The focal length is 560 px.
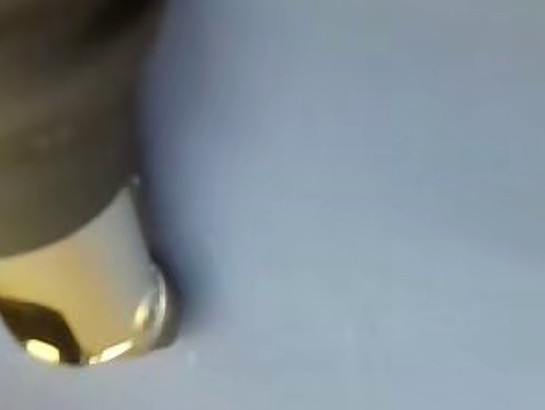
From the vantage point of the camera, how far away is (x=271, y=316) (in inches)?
3.65

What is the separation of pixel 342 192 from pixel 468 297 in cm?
2.1

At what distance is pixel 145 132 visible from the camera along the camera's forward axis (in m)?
0.074

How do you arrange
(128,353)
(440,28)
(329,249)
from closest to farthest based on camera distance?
(440,28), (329,249), (128,353)

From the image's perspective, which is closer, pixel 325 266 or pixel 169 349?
pixel 325 266

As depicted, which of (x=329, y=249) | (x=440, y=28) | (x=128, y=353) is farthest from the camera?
(x=128, y=353)

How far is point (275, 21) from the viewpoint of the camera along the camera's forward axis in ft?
0.200

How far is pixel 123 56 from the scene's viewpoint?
2.52 inches

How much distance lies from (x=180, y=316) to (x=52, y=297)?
24 millimetres

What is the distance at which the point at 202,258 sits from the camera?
9.0cm

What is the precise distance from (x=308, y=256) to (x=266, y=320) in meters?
0.019

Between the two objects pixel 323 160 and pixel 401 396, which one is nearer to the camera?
pixel 323 160

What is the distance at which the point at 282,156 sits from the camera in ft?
0.229

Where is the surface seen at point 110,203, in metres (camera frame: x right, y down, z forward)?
(-0.023, 0.000, 0.080)

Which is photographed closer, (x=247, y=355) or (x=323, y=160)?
(x=323, y=160)

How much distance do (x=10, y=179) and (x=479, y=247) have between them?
57mm

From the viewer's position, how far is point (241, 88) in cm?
6.7

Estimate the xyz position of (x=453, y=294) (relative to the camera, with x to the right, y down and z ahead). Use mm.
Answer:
(23, 11, 73)

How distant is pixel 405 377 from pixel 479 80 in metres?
0.050

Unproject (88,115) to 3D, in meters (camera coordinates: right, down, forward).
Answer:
(-0.023, -0.011, 0.067)

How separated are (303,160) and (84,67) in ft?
0.091

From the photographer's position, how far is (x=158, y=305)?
0.320ft

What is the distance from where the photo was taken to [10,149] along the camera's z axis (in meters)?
0.065
